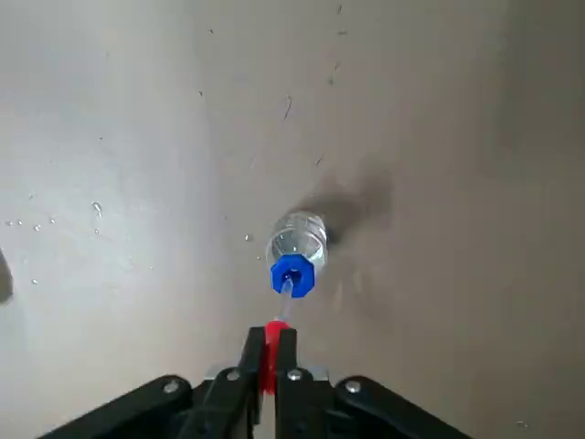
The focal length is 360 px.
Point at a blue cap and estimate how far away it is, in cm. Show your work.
Position in the image: (295, 267)
Edges: (271, 276), (314, 276)
Size in the image = 314 - 271 = 43 px
Physical size ≈ 3.3 cm
Depth = focal length * physical size / size in the image = 360 * 3.3 / 43 = 27.6 cm
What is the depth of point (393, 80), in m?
0.33
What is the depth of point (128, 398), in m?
0.10
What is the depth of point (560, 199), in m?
0.35
